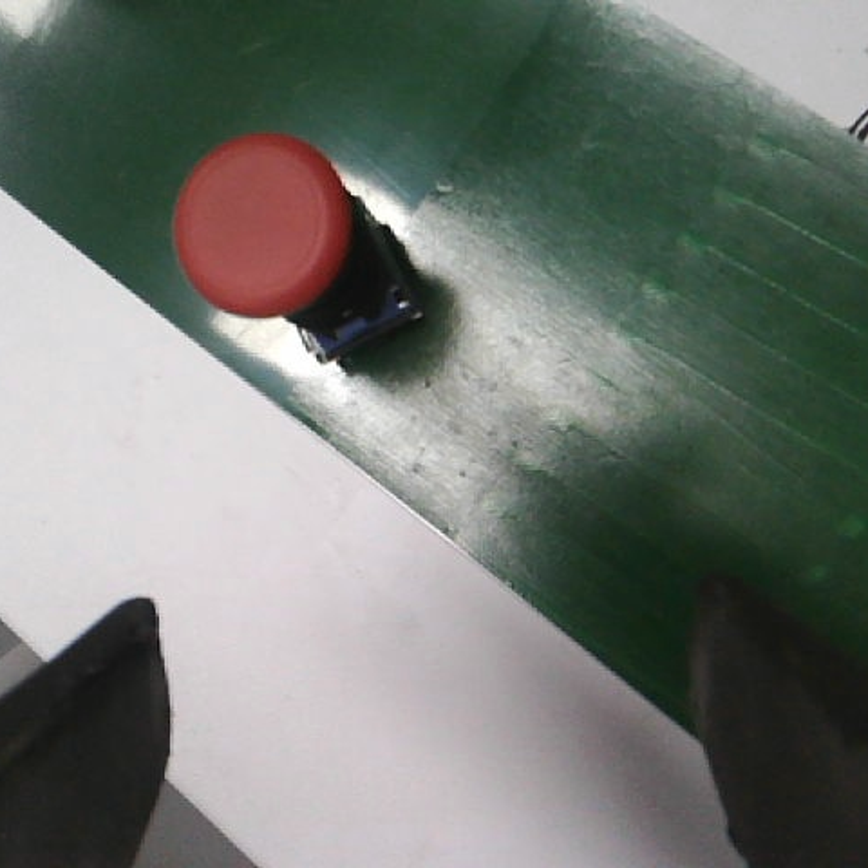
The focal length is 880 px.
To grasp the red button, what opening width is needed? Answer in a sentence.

My estimate is 1.2 in.

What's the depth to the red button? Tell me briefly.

Somewhere near 6.0 in.

